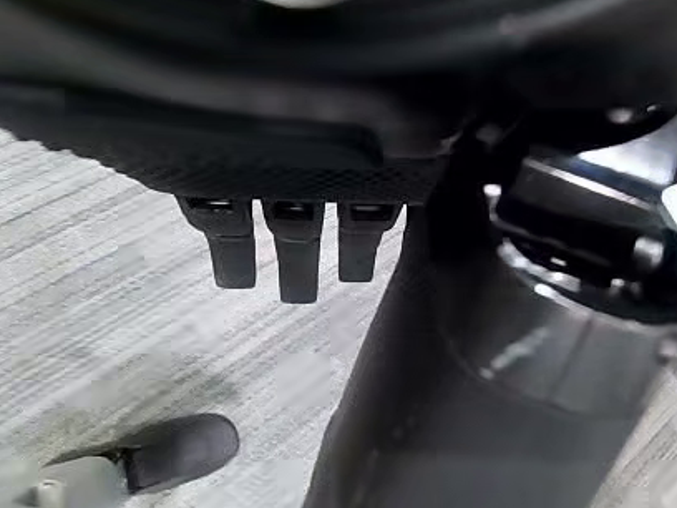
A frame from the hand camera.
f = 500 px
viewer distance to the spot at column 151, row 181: 84 millimetres
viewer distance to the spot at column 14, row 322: 535 millimetres
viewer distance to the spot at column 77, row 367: 542 millimetres
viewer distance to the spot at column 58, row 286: 555 millimetres
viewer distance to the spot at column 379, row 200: 82 millimetres
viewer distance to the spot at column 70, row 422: 528 millimetres
